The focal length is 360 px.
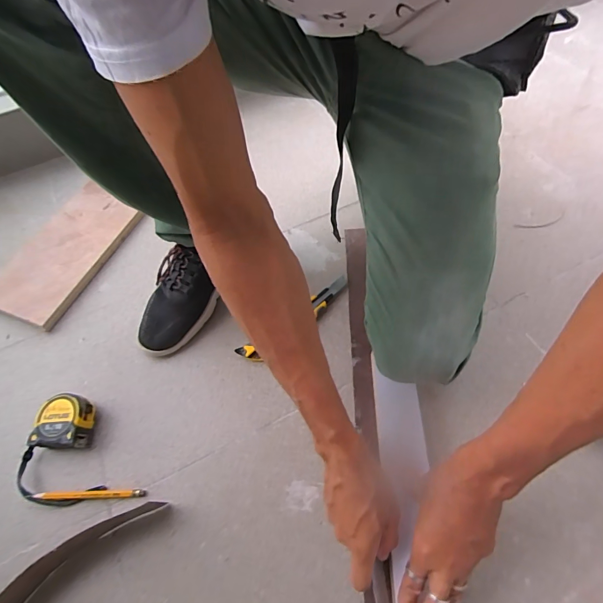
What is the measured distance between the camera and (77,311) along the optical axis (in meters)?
0.600

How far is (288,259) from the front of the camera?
32.2 centimetres

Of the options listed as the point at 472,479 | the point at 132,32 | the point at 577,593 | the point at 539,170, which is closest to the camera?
the point at 132,32

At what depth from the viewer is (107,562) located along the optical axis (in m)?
0.423

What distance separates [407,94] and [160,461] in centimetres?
51.9

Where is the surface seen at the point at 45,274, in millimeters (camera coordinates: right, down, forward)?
(-433, -46, 614)

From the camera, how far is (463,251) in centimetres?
38.4

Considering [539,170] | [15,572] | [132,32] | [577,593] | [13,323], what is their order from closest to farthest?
[132,32], [577,593], [15,572], [13,323], [539,170]

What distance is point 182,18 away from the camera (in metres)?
0.192

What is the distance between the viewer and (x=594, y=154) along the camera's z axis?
720 millimetres

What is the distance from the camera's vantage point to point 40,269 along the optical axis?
619mm

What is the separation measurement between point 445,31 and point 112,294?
1.894 ft

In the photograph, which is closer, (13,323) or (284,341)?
(284,341)

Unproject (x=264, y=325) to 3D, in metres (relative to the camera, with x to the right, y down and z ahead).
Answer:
(-0.032, 0.020, 0.314)

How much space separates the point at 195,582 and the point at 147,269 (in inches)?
18.15

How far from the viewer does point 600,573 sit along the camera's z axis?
381 millimetres

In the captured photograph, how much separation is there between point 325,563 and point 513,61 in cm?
60.0

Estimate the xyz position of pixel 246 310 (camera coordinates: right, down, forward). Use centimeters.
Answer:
(-4.7, 0.7, 31.0)

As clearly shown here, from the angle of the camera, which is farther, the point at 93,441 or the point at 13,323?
the point at 13,323

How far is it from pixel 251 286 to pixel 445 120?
0.871 feet

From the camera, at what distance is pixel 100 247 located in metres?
0.640

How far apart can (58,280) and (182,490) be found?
40.4cm

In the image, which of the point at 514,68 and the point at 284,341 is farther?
the point at 514,68
